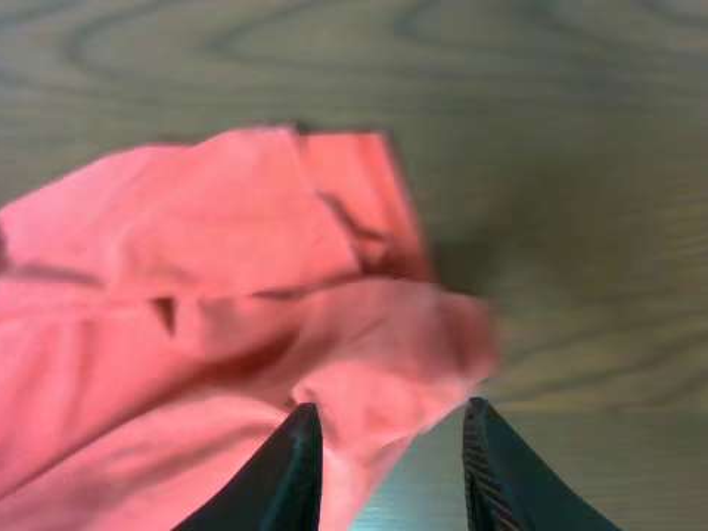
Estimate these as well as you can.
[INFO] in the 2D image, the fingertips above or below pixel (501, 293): below
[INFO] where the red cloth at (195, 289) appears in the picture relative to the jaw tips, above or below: above
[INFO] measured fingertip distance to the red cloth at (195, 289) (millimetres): 228
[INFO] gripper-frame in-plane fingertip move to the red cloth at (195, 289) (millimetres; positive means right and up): -119, -64
